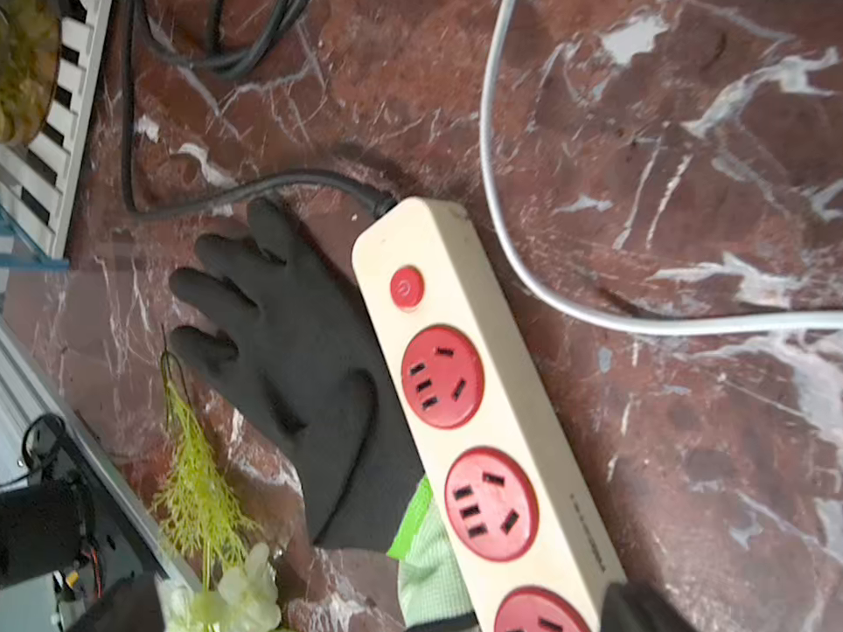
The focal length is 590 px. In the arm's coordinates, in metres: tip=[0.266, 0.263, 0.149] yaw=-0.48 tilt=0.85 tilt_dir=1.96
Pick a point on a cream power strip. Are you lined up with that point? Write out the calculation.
Cream power strip: pixel (492, 430)
Going straight down, the gripper lands at: (651, 443)
Error right in the picture ≈ -0.044 m
Error up in the picture ≈ 0.002 m
Picture right, in the arm's axes = (cos(yaw), sin(yaw)) = (cos(-0.48), sin(-0.48)) = (0.887, -0.462)
Picture up, in the arm's axes = (-sin(yaw), cos(yaw)) = (0.462, 0.887)
Move = error right * picture right + error up * picture up = -0.044 * (0.887, -0.462) + 0.002 * (0.462, 0.887) = (-0.038, 0.022) m
New position = tip + move = (0.266, 0.263) + (-0.038, 0.022) = (0.228, 0.285) m
Distance to move = sqrt((-0.038)^2 + 0.022^2) = 0.044 m
Lined up (within 0.02 m)? 0.044 >= 0.02, so no
